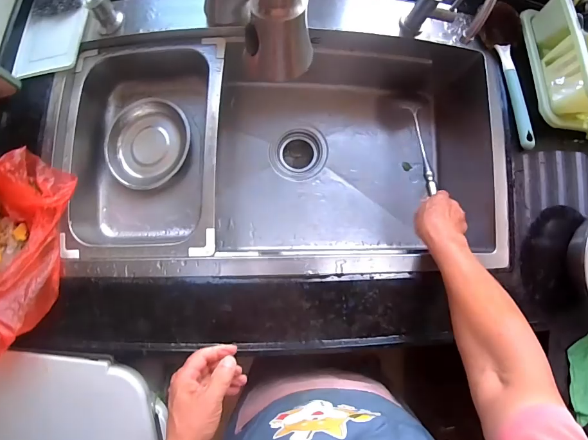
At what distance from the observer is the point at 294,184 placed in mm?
782

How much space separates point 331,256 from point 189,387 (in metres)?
0.266

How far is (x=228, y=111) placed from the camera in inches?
30.34

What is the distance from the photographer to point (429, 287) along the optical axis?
0.567 meters

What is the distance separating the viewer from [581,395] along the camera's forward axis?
1.805 ft

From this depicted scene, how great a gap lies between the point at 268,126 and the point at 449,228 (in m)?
0.422

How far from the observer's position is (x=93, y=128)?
0.639 meters

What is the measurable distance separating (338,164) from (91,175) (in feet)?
1.576

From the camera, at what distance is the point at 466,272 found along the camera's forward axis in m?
0.450

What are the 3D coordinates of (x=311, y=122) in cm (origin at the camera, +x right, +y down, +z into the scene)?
(3.2, -20.1, 79.5)

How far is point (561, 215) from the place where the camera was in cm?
58.9

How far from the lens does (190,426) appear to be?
36.5 cm

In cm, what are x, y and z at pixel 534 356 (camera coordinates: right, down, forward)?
(23.2, 13.3, 31.7)

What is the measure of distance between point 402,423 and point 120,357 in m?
0.408

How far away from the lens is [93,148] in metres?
0.643

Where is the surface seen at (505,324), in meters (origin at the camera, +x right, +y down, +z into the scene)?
(0.219, 0.109, 0.360)

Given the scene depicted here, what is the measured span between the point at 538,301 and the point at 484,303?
244mm

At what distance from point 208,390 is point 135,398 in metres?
0.190
